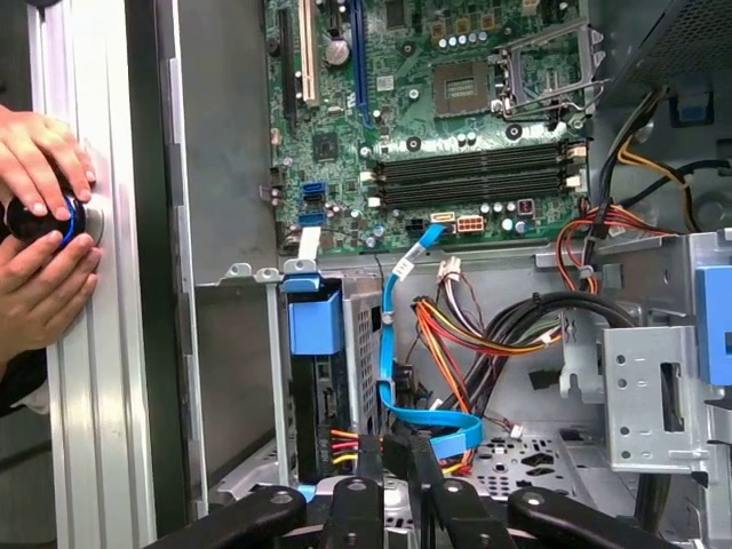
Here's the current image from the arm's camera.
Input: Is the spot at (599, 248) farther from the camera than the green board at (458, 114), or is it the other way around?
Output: the green board at (458, 114)
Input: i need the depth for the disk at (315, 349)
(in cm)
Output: about 22.4cm
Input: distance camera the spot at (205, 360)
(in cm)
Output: about 27.4cm
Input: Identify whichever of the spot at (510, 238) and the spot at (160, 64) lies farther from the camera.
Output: the spot at (510, 238)
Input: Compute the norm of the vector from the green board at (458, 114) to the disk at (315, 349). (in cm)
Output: about 21.8cm
